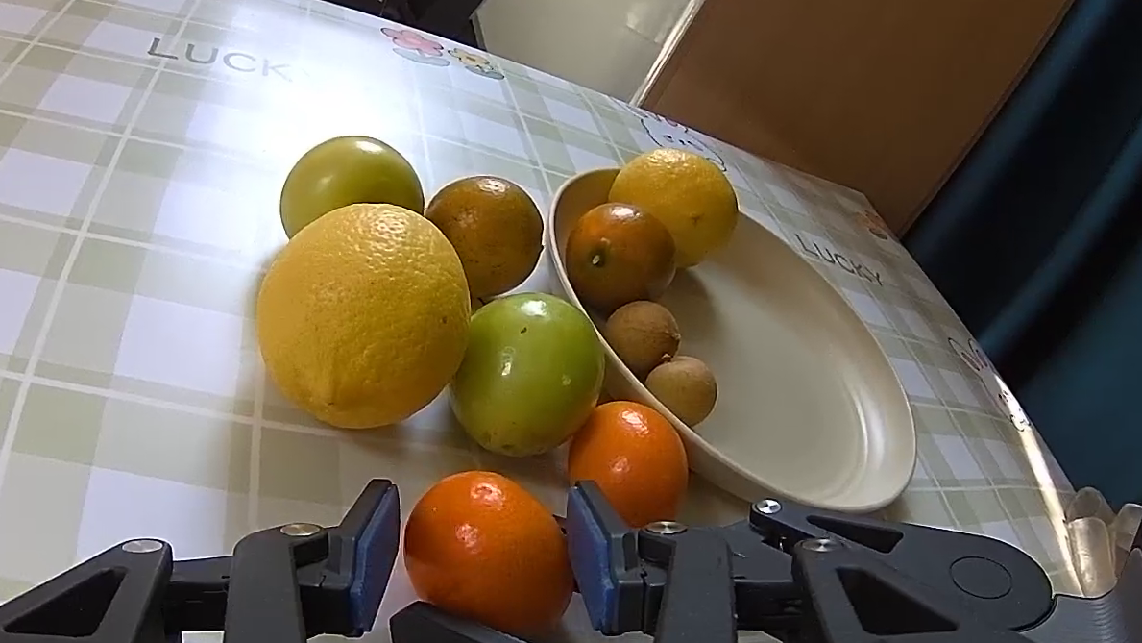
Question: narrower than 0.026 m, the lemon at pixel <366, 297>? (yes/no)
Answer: no

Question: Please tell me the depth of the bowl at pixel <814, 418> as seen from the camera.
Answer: 0.293 m

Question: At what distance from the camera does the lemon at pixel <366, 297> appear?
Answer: 0.164 m

